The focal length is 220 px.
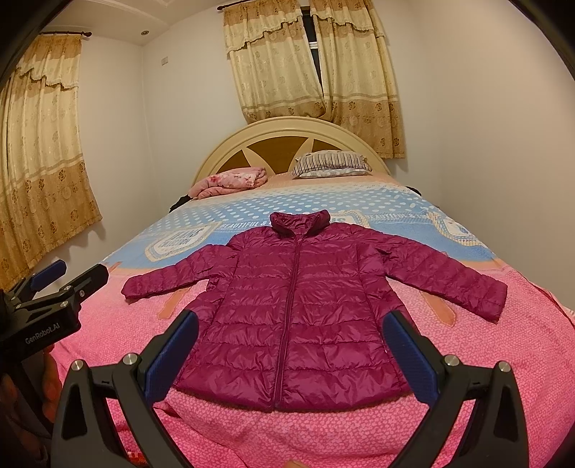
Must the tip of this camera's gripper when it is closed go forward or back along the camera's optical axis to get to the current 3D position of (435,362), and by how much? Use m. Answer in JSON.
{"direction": "back", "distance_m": 0.064}

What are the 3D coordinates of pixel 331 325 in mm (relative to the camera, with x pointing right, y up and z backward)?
(67, -123, -333)

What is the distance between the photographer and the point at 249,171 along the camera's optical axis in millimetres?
1583

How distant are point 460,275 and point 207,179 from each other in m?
1.578

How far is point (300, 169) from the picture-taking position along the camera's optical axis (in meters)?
1.602

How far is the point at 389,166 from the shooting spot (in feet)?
5.843

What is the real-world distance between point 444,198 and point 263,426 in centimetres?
220.2

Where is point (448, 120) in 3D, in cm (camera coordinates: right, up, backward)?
(132.3, 105.8, -126.3)

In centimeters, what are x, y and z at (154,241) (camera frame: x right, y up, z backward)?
(-61.9, 3.0, -87.7)

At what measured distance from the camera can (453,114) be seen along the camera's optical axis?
1156mm

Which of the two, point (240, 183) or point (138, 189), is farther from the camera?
point (138, 189)

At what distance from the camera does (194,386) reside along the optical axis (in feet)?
0.812

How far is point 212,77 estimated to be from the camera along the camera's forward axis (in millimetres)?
1594

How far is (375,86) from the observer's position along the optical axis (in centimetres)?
143.9

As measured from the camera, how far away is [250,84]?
5.250ft

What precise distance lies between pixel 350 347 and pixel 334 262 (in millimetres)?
255

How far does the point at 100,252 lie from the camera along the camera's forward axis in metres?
1.351

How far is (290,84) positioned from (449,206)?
180.1 centimetres

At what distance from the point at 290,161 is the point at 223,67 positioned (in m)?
1.208

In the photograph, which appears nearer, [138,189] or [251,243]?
[251,243]

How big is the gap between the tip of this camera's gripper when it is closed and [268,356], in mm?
205

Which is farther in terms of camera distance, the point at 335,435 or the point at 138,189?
the point at 138,189

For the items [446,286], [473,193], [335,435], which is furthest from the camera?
[473,193]

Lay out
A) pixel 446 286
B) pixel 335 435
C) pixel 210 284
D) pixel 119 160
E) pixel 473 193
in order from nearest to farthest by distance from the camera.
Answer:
pixel 335 435 → pixel 446 286 → pixel 210 284 → pixel 473 193 → pixel 119 160

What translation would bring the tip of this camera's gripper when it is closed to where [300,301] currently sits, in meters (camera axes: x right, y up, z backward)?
(0.019, -0.060, -0.260)

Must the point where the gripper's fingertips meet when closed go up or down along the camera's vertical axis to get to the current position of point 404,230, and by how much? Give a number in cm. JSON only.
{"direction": "up", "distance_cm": 9.0}

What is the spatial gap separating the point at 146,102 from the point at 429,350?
112.69 inches
